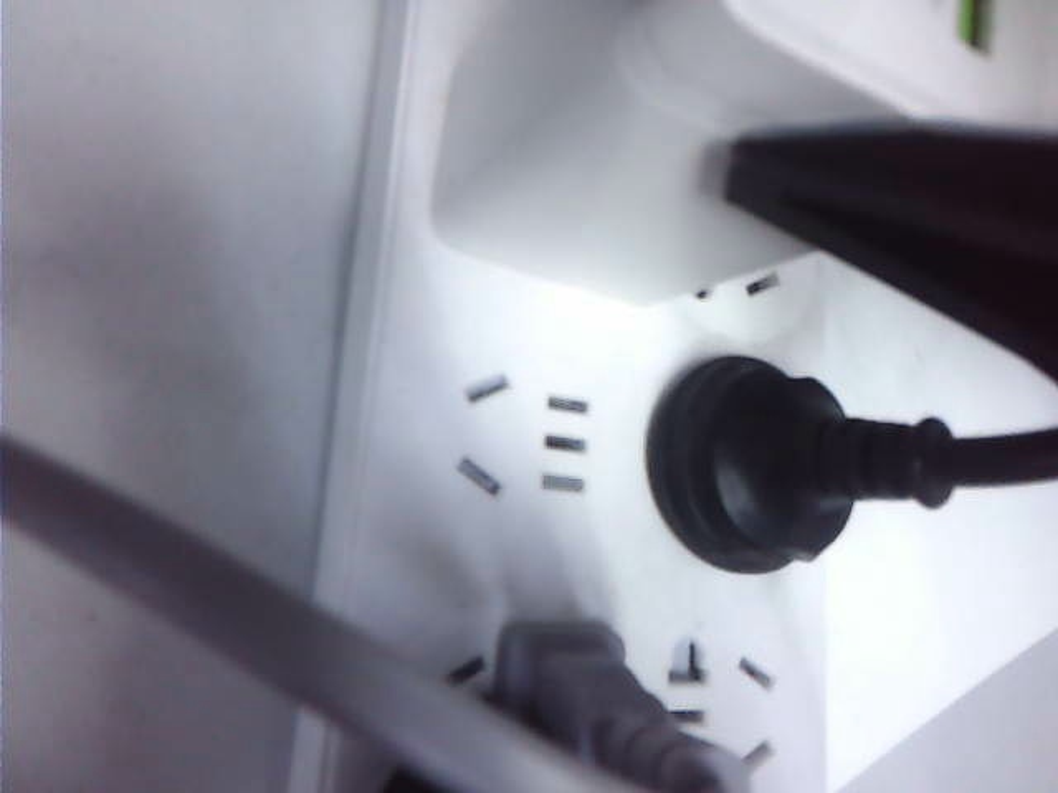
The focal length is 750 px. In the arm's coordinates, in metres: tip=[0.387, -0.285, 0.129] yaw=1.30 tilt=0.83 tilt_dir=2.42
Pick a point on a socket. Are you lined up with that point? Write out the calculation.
Socket: pixel (564, 445)
Spot straight below the gripper: (445, 687)
Offset right in the image ~ 0.016 m
Offset up in the image ~ 0.035 m
Image right, in the arm's axes = (cos(yaw), sin(yaw)) = (cos(1.30), sin(1.30)) = (0.267, 0.964)
Image up, in the arm's axes = (-sin(yaw), cos(yaw)) = (-0.964, 0.267)
Move = offset right * image right + offset up * image up = 0.016 * (0.267, 0.964) + 0.035 * (-0.964, 0.267) = (-0.029, 0.025) m
New position = tip + move = (0.387, -0.285) + (-0.029, 0.025) = (0.358, -0.260) m
Distance to move = sqrt((-0.029)**2 + 0.025**2) = 0.038 m
Lined up (within 0.02 m)? 0.038 >= 0.02, so no
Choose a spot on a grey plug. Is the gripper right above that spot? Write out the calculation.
Grey plug: pixel (579, 696)
Spot straight below the gripper: (445, 687)
Offset right in the image ~ 0.012 m
Offset up in the image ~ 0.000 m
Image right, in the arm's axes = (cos(yaw), sin(yaw)) = (cos(1.30), sin(1.30)) = (0.267, 0.964)
Image up, in the arm's axes = (-sin(yaw), cos(yaw)) = (-0.964, 0.267)
Move = offset right * image right + offset up * image up = 0.012 * (0.267, 0.964) + 0.000 * (-0.964, 0.267) = (0.003, 0.012) m
New position = tip + move = (0.387, -0.285) + (0.003, 0.012) = (0.390, -0.273) m
Distance to move = sqrt(0.003**2 + 0.012**2) = 0.012 m
Lined up (within 0.02 m)? 0.012 < 0.02, so yes
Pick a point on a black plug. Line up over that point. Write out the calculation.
Black plug: pixel (752, 468)
Spot straight below the gripper: (445, 687)
Offset right in the image ~ 0.043 m
Offset up in the image ~ 0.032 m
Image right, in the arm's axes = (cos(yaw), sin(yaw)) = (cos(1.30), sin(1.30)) = (0.267, 0.964)
Image up, in the arm's axes = (-sin(yaw), cos(yaw)) = (-0.964, 0.267)
Move = offset right * image right + offset up * image up = 0.043 * (0.267, 0.964) + 0.032 * (-0.964, 0.267) = (-0.019, 0.050) m
New position = tip + move = (0.387, -0.285) + (-0.019, 0.050) = (0.368, -0.235) m
Distance to move = sqrt((-0.019)**2 + 0.050**2) = 0.053 m
Lined up already (within 0.02 m)? 0.053 >= 0.02, so no
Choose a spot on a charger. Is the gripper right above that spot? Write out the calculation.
Charger: pixel (579, 166)
Spot straight below the gripper: (445, 687)
Offset right in the image ~ 0.000 m
Offset up in the image ~ 0.060 m
Image right, in the arm's axes = (cos(yaw), sin(yaw)) = (cos(1.30), sin(1.30)) = (0.267, 0.964)
Image up, in the arm's axes = (-sin(yaw), cos(yaw)) = (-0.964, 0.267)
Move = offset right * image right + offset up * image up = 0.000 * (0.267, 0.964) + 0.060 * (-0.964, 0.267) = (-0.058, 0.016) m
New position = tip + move = (0.387, -0.285) + (-0.058, 0.016) = (0.329, -0.269) m
Distance to move = sqrt((-0.058)**2 + 0.016**2) = 0.060 m
Lined up (within 0.02 m)? 0.060 >= 0.02, so no
